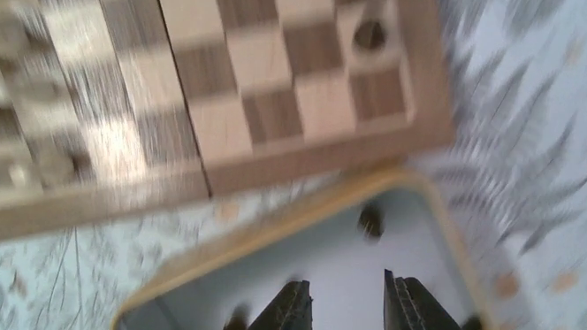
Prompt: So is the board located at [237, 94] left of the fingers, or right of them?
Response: left

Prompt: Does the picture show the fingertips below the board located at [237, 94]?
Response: yes

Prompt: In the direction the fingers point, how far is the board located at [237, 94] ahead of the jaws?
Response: 12.8 centimetres

